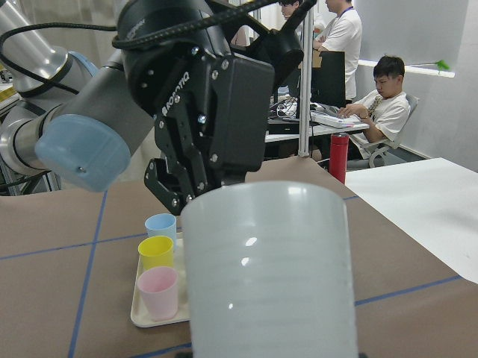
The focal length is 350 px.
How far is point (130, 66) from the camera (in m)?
0.236
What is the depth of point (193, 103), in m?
0.222
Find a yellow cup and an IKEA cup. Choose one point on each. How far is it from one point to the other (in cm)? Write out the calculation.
Yellow cup: pixel (154, 249), depth ≈ 78.8 cm
IKEA cup: pixel (160, 224), depth ≈ 86.4 cm
Offset in the image plane ≈ 4.8 cm
Depth offset = 86.4 - 78.8 = 7.6 cm
Straight-line distance = √(offset in the image plane² + depth offset²) = √(4.8² + 7.6²) = 9.0 cm
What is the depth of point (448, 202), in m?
1.240
